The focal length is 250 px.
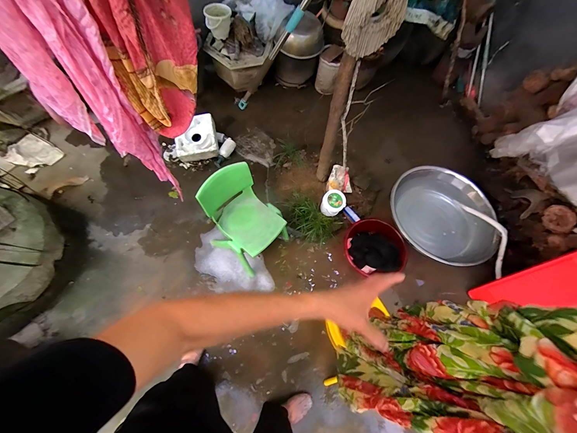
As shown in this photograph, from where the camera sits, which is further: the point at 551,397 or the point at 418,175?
the point at 418,175

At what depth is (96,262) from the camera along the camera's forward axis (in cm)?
128.3

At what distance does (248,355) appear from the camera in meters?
1.194

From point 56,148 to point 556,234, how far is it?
8.920 ft

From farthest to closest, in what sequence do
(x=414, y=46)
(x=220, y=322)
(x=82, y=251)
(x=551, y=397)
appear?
(x=414, y=46), (x=82, y=251), (x=220, y=322), (x=551, y=397)

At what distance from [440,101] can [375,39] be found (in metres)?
1.440

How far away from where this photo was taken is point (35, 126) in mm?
1554

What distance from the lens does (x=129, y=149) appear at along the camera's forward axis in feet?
2.949

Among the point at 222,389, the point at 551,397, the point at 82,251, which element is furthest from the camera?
the point at 82,251

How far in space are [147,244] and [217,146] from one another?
2.408ft

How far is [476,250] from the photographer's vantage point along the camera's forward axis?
4.645ft

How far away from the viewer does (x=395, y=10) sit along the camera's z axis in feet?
2.525

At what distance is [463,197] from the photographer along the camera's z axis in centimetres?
147.7

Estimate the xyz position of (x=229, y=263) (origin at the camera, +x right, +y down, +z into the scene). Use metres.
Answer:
(-0.316, 0.253, 1.368)

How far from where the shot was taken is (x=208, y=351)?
1154 millimetres

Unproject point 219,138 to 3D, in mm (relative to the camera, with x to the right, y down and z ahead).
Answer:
(-459, -514, 1686)

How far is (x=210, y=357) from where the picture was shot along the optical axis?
3.774 feet

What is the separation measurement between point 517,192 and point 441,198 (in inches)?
13.34

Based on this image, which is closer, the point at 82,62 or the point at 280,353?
the point at 82,62

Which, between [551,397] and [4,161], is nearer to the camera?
[551,397]

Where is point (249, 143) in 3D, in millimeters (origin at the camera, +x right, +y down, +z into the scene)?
(-271, -510, 1772)

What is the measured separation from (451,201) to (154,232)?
1731mm

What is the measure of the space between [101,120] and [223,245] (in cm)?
68.3
